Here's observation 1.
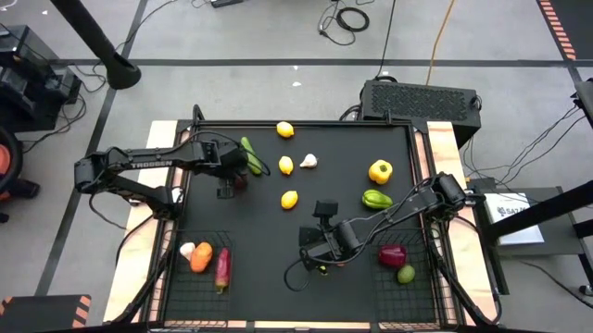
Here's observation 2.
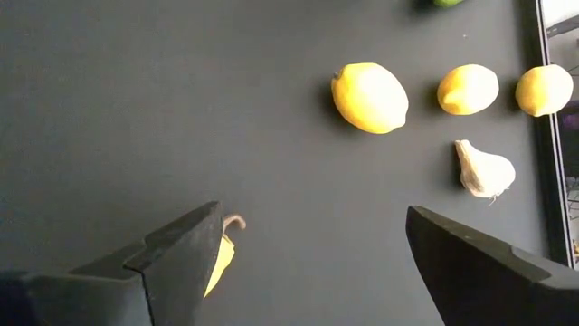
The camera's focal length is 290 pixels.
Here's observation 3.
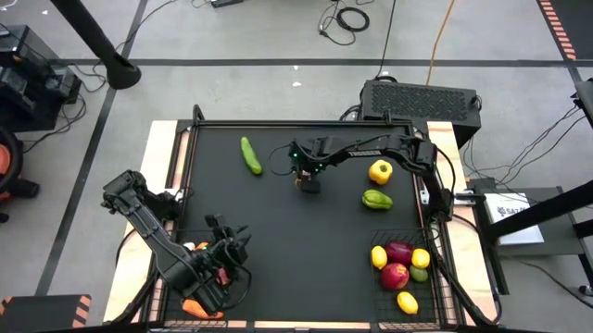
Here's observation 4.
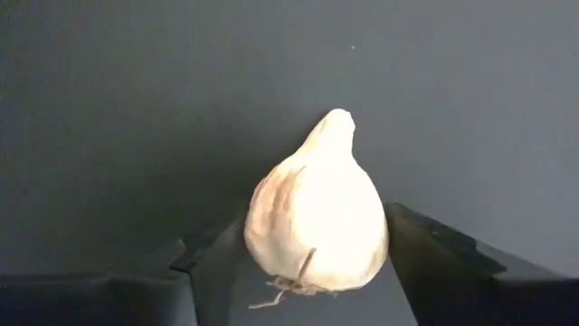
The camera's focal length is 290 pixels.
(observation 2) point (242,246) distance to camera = 8.5 inches
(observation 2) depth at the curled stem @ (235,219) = 8.2 inches
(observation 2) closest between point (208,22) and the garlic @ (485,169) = point (208,22)
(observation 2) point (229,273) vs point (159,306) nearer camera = point (159,306)
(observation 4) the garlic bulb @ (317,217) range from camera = 3.4 inches
